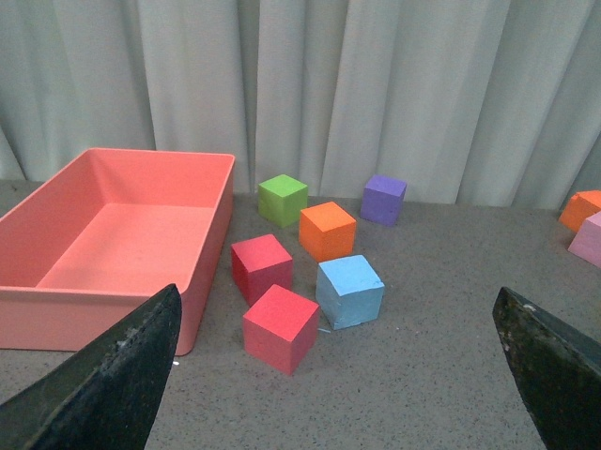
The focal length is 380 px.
Determine the left-right offset of the light-blue foam cube located at 349,294 from the fingertips.
A) left 4.6 centimeters
B) right 4.6 centimeters

B

What is the separation between the fingertips and the orange foam cube located at 326,227?
A) 86.1 centimeters
B) 43.0 centimeters

B

Determine if the end effector, advanced 50 centimeters along its pointing direction, would still be short of the light-blue foam cube located at 349,294.
A) Yes
B) No

B

